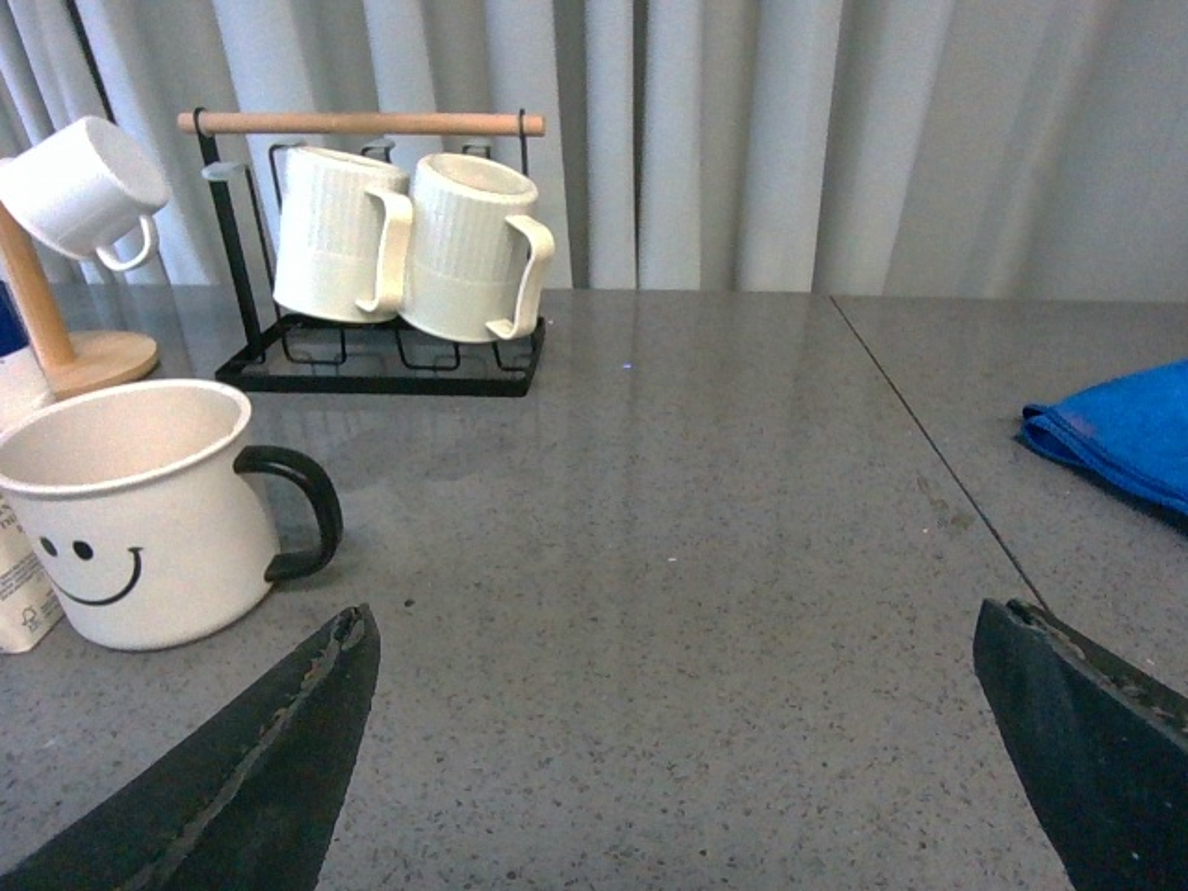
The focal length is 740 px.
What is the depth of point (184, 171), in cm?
70.8
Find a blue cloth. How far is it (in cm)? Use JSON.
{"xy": [1123, 431], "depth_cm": 42.8}
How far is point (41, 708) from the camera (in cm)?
28.5
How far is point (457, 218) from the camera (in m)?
0.438
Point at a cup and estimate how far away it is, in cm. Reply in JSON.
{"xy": [142, 513], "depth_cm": 27.1}
